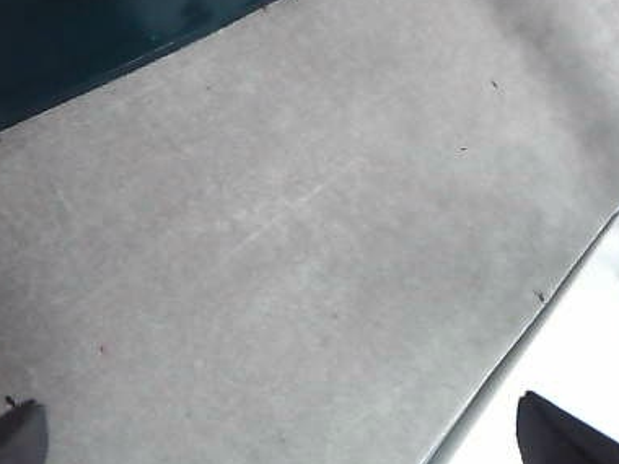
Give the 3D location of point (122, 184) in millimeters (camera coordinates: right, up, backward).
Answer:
(-92, 23, -361)

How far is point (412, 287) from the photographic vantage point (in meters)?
0.42

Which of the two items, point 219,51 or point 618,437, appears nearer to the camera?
point 219,51

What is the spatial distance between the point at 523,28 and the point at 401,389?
329mm

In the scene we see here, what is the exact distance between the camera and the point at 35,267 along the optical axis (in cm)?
32.4

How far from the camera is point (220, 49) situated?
1.397ft

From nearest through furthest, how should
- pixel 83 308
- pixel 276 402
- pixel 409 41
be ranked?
pixel 83 308 < pixel 276 402 < pixel 409 41

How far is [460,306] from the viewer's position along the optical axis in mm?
435

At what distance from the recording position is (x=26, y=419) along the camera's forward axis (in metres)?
0.11

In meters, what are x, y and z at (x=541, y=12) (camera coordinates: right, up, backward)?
(0.186, 0.176, -0.604)

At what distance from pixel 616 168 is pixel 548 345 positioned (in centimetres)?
18.3

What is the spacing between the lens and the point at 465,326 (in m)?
0.43

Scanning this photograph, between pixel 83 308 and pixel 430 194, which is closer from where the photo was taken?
pixel 83 308

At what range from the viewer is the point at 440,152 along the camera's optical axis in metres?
0.48

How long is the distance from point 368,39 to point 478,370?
22.4 cm

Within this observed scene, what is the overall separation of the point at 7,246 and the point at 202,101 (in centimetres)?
13.6

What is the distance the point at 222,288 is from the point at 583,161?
1.039ft

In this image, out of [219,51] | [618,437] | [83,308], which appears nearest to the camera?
[83,308]

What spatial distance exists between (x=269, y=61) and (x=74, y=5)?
11.5 centimetres

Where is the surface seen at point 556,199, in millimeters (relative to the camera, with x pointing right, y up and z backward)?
(170, 22, -517)

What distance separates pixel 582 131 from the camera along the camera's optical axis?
0.56m

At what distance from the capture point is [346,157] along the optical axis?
44.0 cm
